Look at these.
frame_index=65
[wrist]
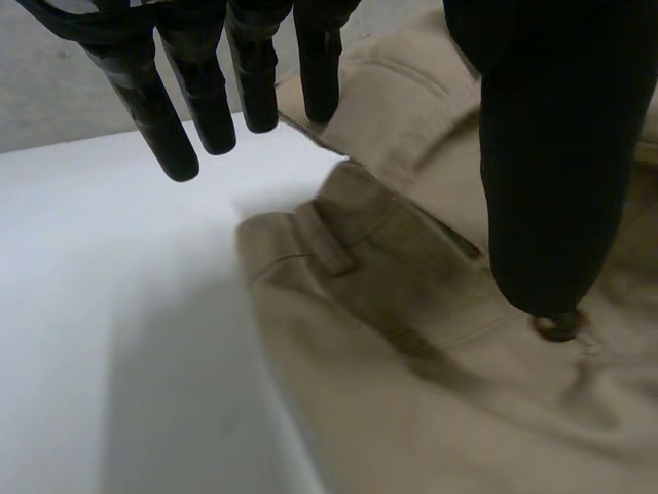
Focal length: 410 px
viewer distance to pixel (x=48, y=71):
48.1 cm
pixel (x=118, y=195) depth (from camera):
40.6 cm
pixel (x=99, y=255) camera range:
33.9 cm
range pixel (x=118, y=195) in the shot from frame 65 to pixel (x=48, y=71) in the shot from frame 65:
21.6 cm
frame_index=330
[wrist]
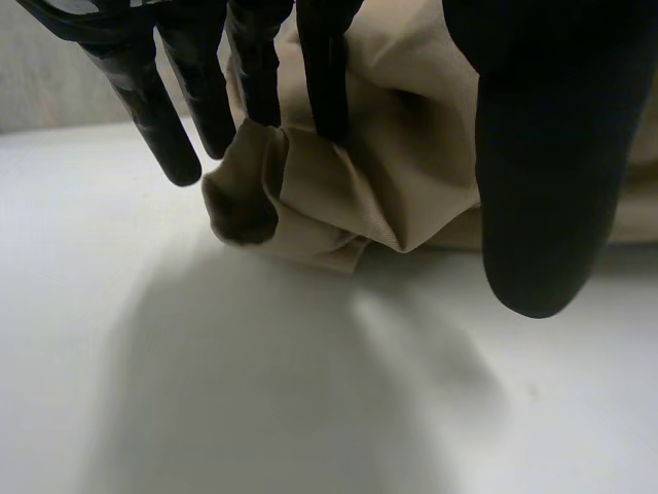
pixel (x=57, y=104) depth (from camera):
59.3 cm
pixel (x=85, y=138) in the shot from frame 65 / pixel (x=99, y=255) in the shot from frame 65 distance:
27.3 cm
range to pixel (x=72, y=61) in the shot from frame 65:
48.7 cm
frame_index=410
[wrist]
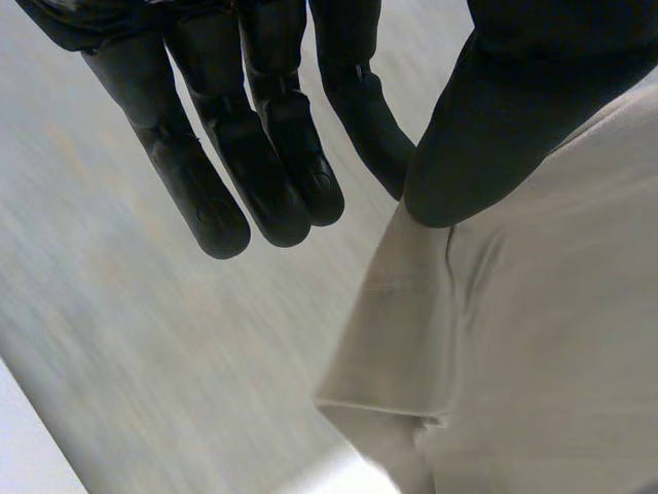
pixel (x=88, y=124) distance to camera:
59.8 cm
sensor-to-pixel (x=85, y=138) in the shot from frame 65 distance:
52.7 cm
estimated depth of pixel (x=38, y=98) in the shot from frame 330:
58.6 cm
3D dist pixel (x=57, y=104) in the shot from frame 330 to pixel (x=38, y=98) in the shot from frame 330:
2.4 cm
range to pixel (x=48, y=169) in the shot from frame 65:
44.6 cm
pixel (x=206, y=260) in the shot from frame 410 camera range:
59.7 cm
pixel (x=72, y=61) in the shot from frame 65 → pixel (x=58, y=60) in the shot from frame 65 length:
1.5 cm
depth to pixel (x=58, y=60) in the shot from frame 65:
48.0 cm
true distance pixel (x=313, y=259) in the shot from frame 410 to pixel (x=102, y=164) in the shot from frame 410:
34.4 cm
